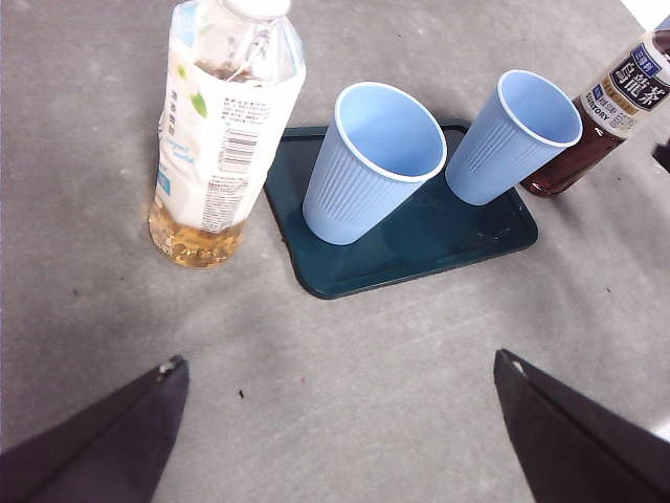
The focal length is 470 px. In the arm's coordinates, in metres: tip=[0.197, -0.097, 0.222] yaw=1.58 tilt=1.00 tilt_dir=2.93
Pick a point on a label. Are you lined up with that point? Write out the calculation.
Label: pixel (222, 128)
Spot straight below the gripper: (233, 488)
Gap right in the picture ~ -0.044 m
Gap up in the picture ~ 0.127 m
Picture right, in the arm's axes = (cos(yaw), sin(yaw)) = (cos(1.58), sin(1.58)) = (-0.009, 1.000)
Picture up, in the arm's axes = (-sin(yaw), cos(yaw)) = (-1.000, -0.009)
Move = gap right * picture right + gap up * picture up = -0.044 * (-0.009, 1.000) + 0.127 * (-1.000, -0.009) = (-0.127, -0.045) m
Goal = tip + move = (0.197, -0.097) + (-0.127, -0.045) = (0.070, -0.142) m
Length of the move = sqrt((-0.127)**2 + (-0.045)**2) = 0.135 m
Lined up (within 0.02 m)? 0.135 >= 0.02, so no
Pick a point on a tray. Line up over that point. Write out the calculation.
Tray: pixel (436, 233)
Spot straight below the gripper: (233, 488)
Gap right in the picture ~ 0.153 m
Gap up in the picture ~ 0.215 m
Picture right, in the arm's axes = (cos(yaw), sin(yaw)) = (cos(1.58), sin(1.58)) = (-0.009, 1.000)
Picture up, in the arm's axes = (-sin(yaw), cos(yaw)) = (-1.000, -0.009)
Move = gap right * picture right + gap up * picture up = 0.153 * (-0.009, 1.000) + 0.215 * (-1.000, -0.009) = (-0.216, 0.151) m
Goal = tip + move = (0.197, -0.097) + (-0.216, 0.151) = (-0.019, 0.054) m
Length of the move = sqrt((-0.216)**2 + 0.151**2) = 0.264 m
Lined up already (within 0.02 m)? 0.264 >= 0.02, so no
